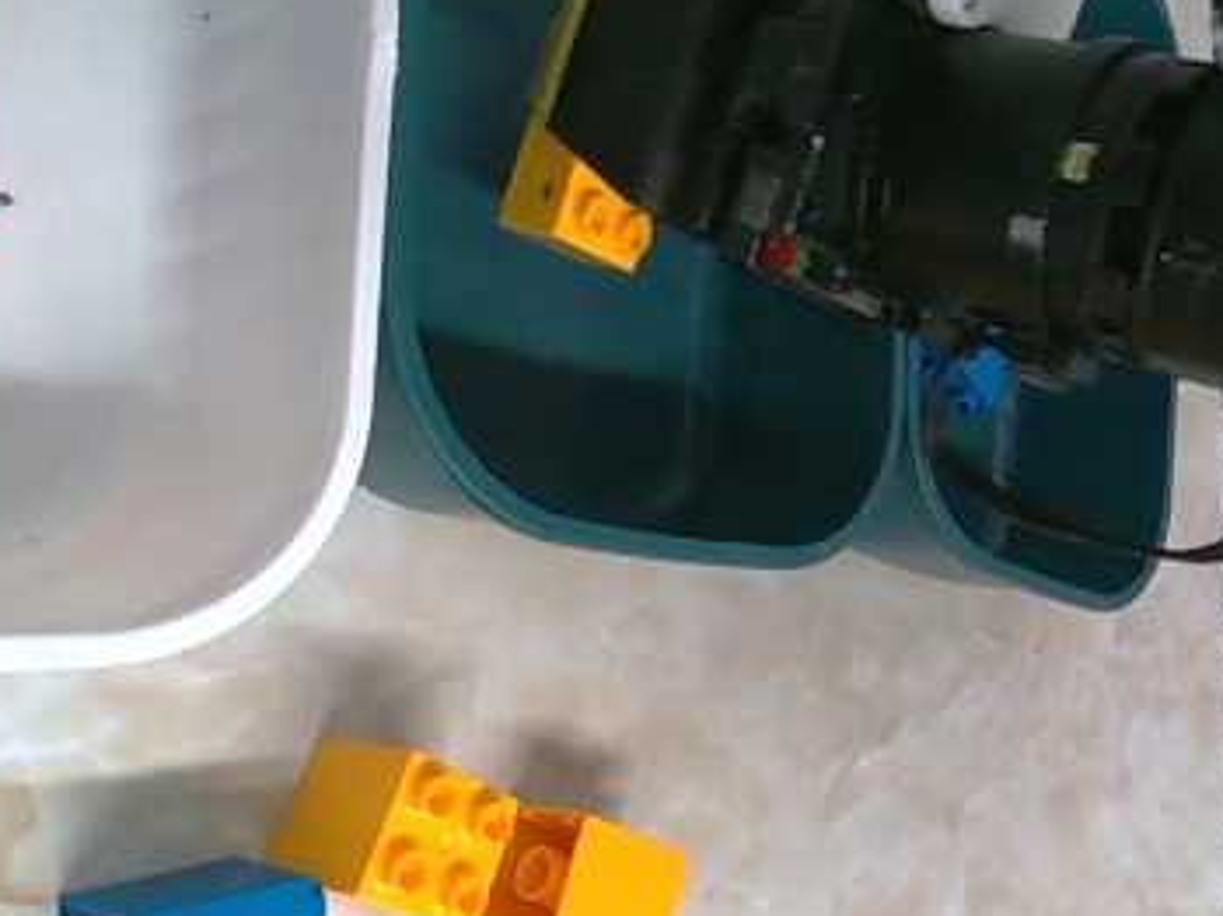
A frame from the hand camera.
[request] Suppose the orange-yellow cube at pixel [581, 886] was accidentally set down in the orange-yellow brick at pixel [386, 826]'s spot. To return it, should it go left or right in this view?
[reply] Right.
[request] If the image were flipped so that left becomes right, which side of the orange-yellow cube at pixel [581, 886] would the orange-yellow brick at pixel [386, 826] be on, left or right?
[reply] Right.
